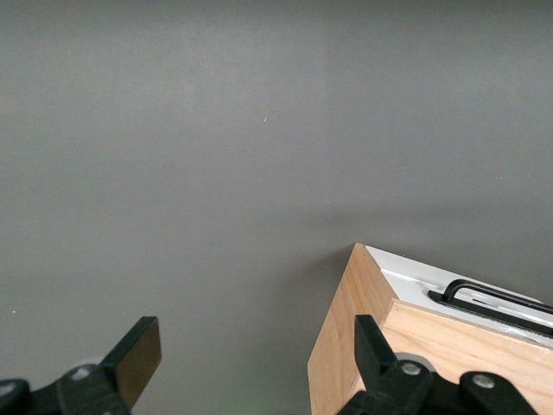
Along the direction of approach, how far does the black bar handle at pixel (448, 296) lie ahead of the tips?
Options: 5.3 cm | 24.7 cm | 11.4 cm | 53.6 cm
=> 24.7 cm
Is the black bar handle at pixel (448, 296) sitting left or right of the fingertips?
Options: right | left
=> right
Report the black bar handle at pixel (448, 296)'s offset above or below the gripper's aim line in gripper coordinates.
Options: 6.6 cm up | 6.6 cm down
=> 6.6 cm down
